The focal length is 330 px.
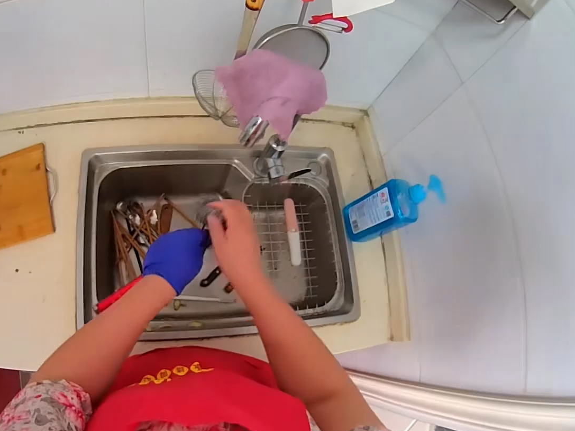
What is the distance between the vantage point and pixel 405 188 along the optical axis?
64.7 cm

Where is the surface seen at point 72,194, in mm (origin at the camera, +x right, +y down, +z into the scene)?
(-454, -53, 588)

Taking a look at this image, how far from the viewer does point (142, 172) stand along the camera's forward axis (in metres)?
0.82

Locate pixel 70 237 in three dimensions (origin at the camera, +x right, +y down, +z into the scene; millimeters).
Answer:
(-439, 42, 559)

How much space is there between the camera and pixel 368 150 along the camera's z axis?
861mm

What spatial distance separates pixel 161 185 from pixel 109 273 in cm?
28.1

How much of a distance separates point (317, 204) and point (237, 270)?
0.43m

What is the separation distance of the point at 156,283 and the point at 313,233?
1.664 feet

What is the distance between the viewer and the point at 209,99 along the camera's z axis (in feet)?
1.67

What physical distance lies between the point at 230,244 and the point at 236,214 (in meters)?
0.05

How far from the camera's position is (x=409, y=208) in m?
0.65

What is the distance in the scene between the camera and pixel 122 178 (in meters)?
0.80

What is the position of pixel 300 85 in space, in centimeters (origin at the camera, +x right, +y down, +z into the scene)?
(2.3, -16.6, 39.9)

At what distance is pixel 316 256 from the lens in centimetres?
82.4

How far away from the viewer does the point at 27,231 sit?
51.1 centimetres

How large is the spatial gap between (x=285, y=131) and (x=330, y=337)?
50.0cm

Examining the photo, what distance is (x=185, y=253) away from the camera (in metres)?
0.43

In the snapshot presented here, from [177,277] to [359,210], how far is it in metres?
0.45
